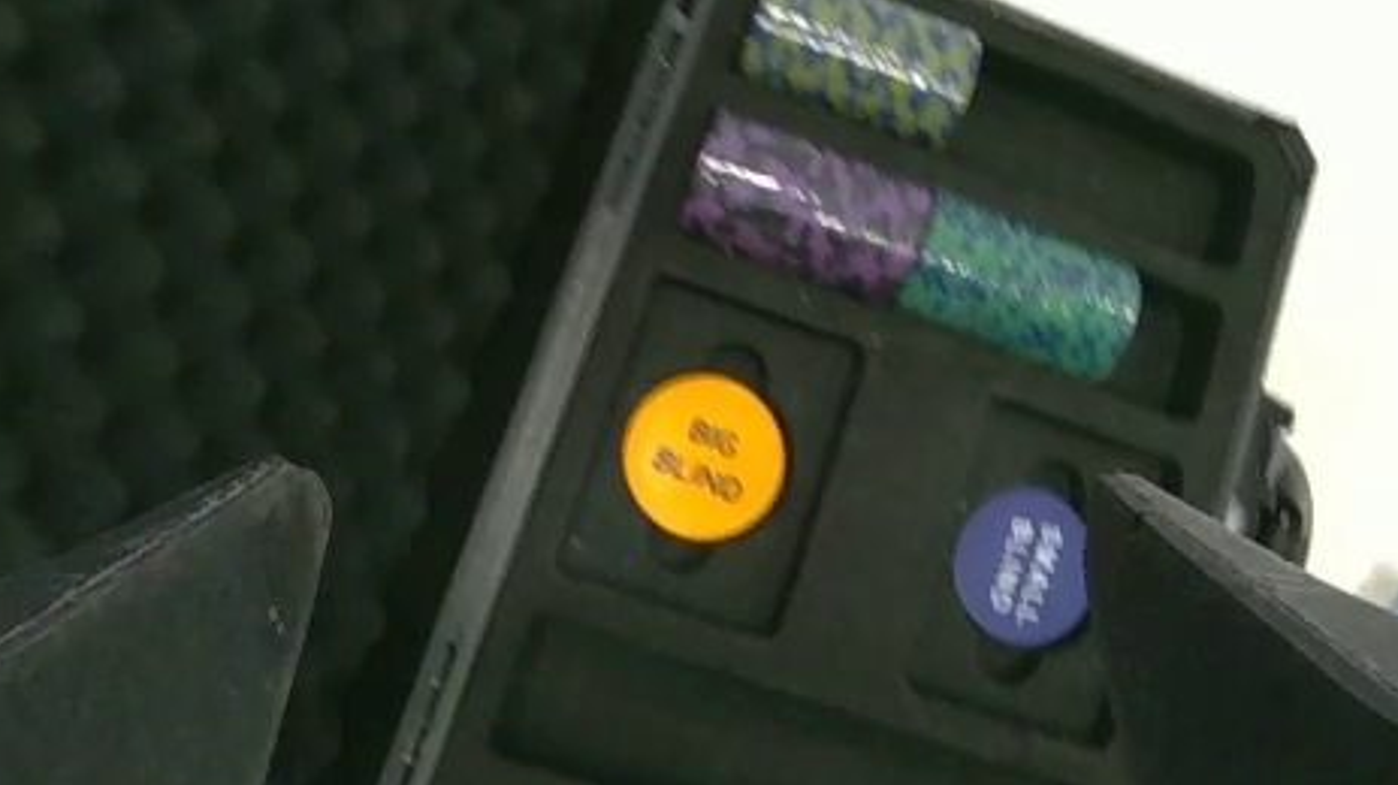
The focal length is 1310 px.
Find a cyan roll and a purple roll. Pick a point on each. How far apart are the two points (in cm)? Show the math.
Cyan roll: pixel (1010, 285), depth ≈ 38.2 cm
Purple roll: pixel (798, 209), depth ≈ 37.4 cm
Difference across the image ≈ 6.5 cm
Depth difference = 38.2 - 37.4 = 0.8 cm
Distance = √(difference across the image² + depth difference²) = √(6.5² + 0.8²) = 6.5 cm
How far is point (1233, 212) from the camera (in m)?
0.426
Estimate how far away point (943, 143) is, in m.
0.407
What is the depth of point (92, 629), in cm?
9.8
